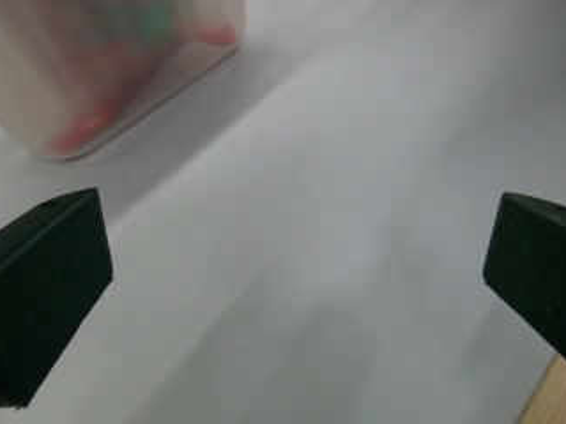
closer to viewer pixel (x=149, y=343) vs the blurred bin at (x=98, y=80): Pixel (x=149, y=343)
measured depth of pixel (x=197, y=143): 18.0 centimeters
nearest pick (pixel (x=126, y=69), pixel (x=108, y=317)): Pixel (x=108, y=317)
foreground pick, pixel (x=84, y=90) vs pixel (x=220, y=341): Pixel (x=220, y=341)
